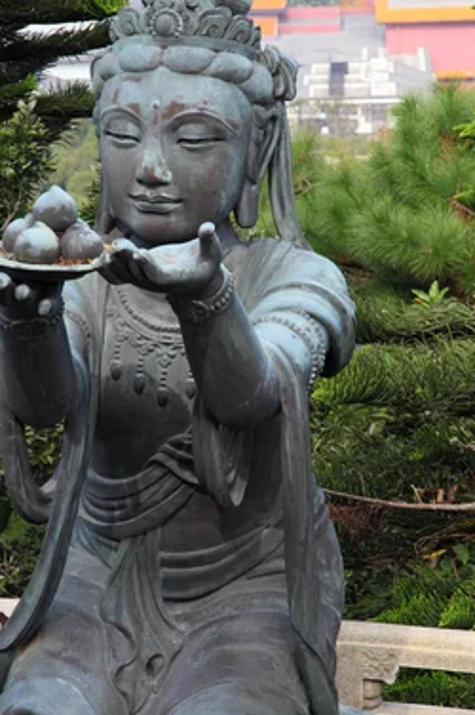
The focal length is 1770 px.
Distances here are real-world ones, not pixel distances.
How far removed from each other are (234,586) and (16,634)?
48 centimetres

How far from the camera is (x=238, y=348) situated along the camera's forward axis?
128 inches

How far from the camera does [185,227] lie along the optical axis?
145 inches

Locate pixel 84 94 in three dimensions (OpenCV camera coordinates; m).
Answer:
(-0.68, -1.17, 7.88)

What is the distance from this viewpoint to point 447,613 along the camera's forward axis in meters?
5.91

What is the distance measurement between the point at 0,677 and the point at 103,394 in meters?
0.63

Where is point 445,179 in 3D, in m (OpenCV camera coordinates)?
(0.97, -0.83, 8.29)

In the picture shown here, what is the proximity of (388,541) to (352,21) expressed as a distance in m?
52.1

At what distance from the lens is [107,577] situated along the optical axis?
3832mm

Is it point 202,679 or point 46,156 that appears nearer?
point 202,679

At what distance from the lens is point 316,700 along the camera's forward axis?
364cm

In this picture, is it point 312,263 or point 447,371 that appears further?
point 447,371

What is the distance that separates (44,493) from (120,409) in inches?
9.4

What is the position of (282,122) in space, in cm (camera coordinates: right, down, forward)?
(10, -52, 389)

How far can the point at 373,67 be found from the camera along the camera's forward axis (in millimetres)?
51068

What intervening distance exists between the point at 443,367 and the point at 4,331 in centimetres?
374

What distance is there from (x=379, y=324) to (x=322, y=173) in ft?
6.58

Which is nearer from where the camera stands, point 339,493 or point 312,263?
point 312,263

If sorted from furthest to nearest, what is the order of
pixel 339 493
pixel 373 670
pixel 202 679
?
pixel 339 493 → pixel 373 670 → pixel 202 679

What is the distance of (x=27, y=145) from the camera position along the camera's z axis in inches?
266

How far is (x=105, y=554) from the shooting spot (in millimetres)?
3877

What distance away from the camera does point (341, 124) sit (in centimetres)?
4169

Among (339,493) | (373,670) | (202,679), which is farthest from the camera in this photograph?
(339,493)
